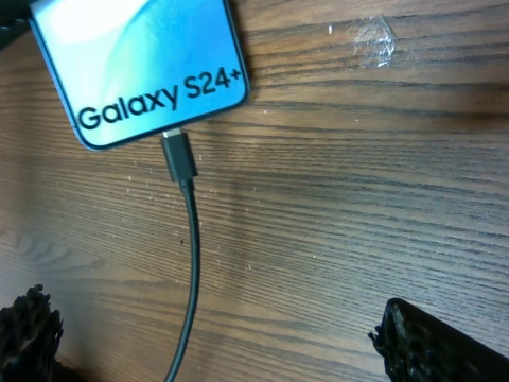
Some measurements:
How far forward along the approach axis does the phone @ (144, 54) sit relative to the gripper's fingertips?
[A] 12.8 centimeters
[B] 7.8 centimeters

B

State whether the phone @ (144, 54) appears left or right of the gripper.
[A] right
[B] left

B

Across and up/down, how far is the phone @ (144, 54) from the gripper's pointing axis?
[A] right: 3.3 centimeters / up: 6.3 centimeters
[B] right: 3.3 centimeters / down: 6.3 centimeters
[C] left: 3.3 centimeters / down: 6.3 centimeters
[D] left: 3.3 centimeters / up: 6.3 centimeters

D

